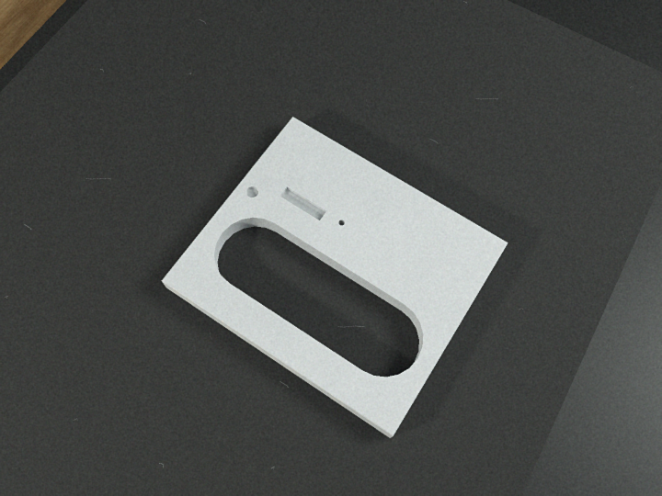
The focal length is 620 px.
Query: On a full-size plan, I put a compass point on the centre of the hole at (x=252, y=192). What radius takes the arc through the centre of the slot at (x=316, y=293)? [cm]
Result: 8.2
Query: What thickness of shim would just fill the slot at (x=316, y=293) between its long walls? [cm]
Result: 4.9
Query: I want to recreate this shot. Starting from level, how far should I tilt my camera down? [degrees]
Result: 69
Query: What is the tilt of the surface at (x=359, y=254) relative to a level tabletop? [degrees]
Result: 0
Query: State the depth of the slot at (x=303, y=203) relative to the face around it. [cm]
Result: 0.3
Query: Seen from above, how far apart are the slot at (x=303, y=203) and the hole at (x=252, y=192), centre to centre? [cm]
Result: 3.5
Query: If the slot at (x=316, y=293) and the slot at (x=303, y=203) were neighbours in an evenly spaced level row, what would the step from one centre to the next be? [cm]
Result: 6.2
